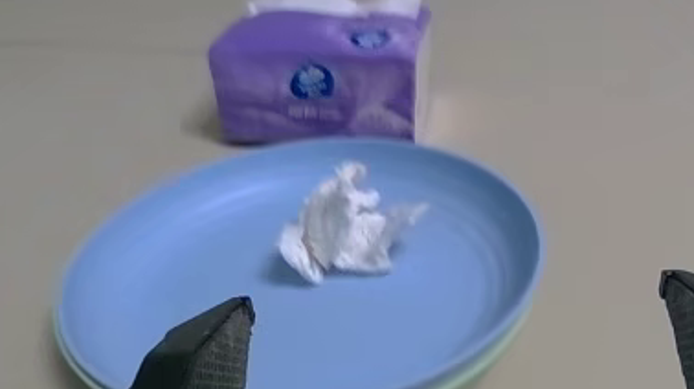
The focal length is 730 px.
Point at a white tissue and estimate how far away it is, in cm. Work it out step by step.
Position in the image: (344, 233)
Opposite edges: (315, 283), (373, 191)
Size in pixels = sqrt((373 - 315)^2 + (283 - 191)^2) = 109 px
True size ≈ 5.0 cm
Depth = focal length * true size / size in pixels = 730 * 5.0 / 109 = 33.5 cm
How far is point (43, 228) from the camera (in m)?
0.341
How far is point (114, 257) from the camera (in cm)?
30.7
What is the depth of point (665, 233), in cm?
36.0
